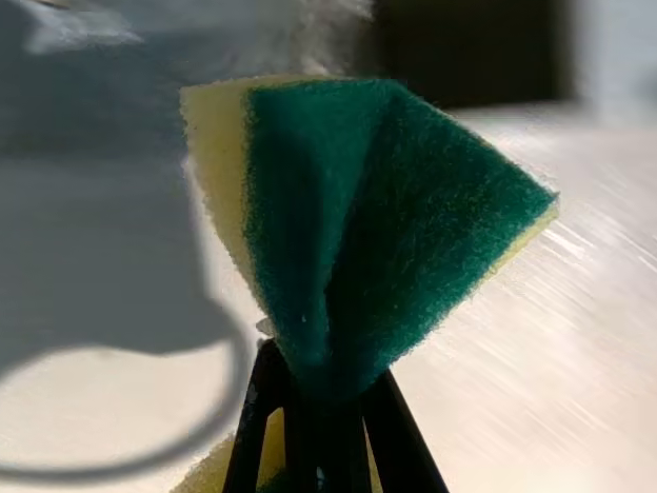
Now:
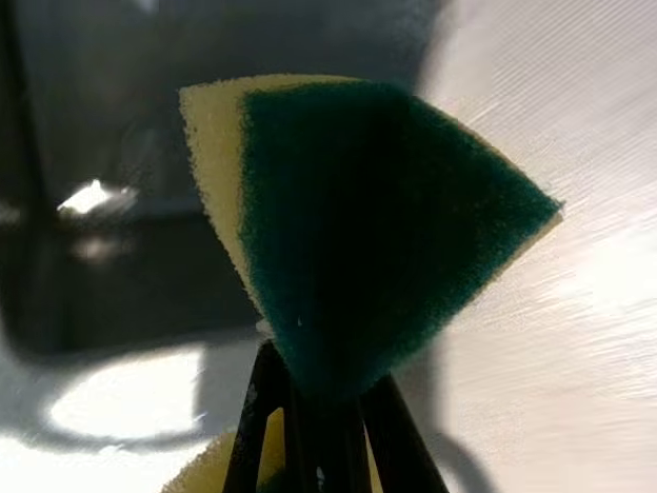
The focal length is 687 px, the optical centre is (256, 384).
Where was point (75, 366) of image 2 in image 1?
out of view
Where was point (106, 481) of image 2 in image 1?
out of view
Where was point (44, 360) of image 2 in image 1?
out of view
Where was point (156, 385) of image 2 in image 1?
out of view
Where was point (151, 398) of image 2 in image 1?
out of view
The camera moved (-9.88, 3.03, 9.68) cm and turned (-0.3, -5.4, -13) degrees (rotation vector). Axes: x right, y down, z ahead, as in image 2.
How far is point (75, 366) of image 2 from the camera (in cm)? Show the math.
In image 1: out of view, so can't triangulate
Depth: about 25.0 cm
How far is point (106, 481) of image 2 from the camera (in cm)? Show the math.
In image 1: out of view, so can't triangulate
Depth: about 26.7 cm
